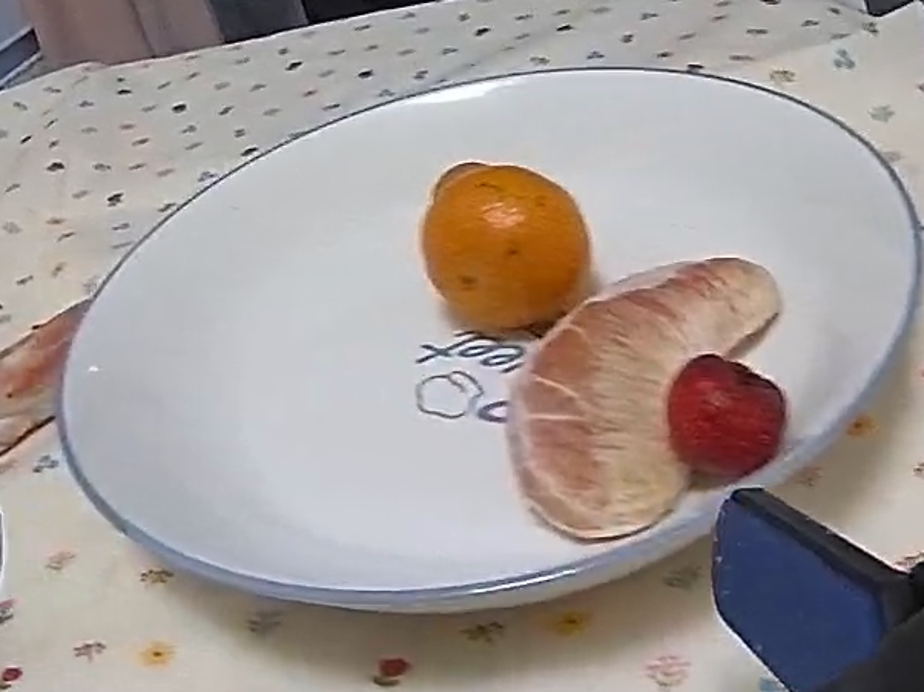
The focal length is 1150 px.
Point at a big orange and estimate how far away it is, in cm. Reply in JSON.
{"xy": [501, 229], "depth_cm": 28.2}
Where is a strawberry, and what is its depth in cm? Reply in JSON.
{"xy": [722, 410], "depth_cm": 21.5}
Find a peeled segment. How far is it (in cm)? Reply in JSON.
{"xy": [587, 410], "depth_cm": 23.6}
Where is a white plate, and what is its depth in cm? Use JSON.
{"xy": [280, 410], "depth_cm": 29.5}
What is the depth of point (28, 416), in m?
0.32
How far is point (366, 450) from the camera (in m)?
0.28
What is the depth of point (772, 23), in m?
0.44
